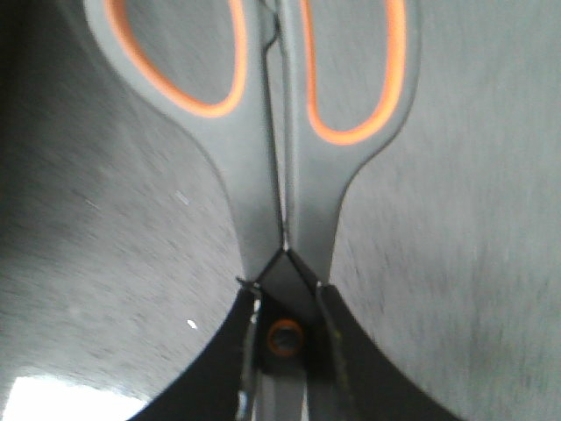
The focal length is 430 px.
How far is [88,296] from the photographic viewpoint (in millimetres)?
297

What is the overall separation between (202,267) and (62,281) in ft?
0.309

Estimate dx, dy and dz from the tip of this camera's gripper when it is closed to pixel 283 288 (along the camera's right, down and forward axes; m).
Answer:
(-0.001, -0.008, -0.003)

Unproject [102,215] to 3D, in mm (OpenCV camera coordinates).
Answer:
(-133, 10, 315)

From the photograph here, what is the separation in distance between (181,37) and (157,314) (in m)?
0.228

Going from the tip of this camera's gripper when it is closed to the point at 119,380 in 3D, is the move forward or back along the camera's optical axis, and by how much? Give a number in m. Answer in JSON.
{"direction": "forward", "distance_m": 0.166}

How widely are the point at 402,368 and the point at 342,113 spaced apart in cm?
20.1

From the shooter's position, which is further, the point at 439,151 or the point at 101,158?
the point at 439,151

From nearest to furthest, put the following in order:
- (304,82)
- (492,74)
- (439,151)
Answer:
(304,82) < (439,151) < (492,74)

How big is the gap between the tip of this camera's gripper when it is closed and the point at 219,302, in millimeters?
196

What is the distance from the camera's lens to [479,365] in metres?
0.307

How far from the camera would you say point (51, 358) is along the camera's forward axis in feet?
0.928

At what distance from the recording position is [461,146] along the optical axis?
1.174ft

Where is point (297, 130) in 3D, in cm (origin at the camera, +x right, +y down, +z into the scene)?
(0.3, -1.8, 10.6)

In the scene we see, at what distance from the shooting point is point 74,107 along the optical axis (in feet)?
1.106

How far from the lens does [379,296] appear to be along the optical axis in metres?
0.315

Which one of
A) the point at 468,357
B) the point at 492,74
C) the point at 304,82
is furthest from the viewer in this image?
the point at 492,74

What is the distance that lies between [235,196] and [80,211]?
0.808 feet

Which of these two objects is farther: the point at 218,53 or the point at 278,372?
the point at 218,53

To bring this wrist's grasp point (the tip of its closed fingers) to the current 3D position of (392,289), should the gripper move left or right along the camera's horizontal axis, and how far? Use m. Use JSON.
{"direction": "right", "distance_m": 0.079}

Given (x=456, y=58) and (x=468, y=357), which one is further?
(x=456, y=58)

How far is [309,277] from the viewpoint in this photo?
0.375ft

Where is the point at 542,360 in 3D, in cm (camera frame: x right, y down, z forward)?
(18.6, 11.5, 31.1)

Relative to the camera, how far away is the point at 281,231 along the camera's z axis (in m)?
0.112

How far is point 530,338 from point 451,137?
0.165 metres

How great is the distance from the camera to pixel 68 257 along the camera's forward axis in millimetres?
303

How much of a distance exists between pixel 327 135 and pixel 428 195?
258mm
